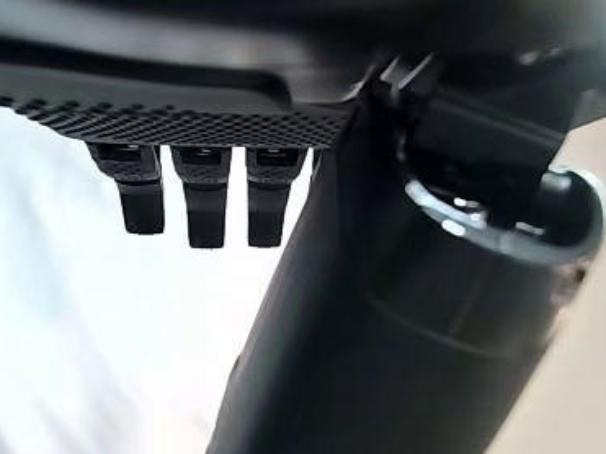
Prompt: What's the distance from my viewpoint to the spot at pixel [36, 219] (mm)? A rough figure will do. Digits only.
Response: 283

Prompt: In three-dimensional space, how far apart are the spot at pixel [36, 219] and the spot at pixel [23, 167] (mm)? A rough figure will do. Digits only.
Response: 34

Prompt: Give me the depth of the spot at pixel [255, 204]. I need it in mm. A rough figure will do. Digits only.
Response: 167

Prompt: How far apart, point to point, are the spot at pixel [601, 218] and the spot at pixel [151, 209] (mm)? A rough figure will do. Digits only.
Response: 141

